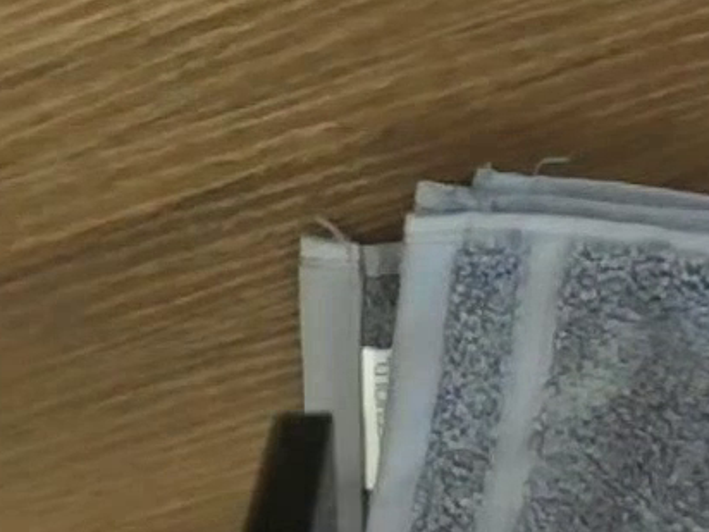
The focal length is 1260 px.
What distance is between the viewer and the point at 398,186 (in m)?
0.30

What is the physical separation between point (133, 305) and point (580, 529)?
0.12m

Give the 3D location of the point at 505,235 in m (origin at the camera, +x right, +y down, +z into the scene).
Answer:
(0.034, -0.007, 0.280)

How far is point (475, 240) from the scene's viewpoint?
281 millimetres

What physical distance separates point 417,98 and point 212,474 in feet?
0.37

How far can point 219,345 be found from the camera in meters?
0.32

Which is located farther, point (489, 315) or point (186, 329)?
point (186, 329)

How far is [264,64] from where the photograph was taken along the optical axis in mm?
296

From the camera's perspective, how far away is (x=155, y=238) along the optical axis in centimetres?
31.3

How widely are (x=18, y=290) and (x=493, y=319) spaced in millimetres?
119

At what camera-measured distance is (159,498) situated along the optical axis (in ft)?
1.10

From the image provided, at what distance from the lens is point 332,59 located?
294mm

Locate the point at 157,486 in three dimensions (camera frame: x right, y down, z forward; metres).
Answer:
(-0.051, 0.058, 0.336)

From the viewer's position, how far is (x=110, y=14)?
0.30 metres

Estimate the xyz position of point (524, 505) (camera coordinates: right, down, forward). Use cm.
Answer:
(4.1, 5.8, 30.1)

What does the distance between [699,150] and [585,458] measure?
78 mm

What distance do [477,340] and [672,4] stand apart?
0.09 m

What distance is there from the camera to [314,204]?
0.31 metres

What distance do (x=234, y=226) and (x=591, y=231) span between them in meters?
0.09
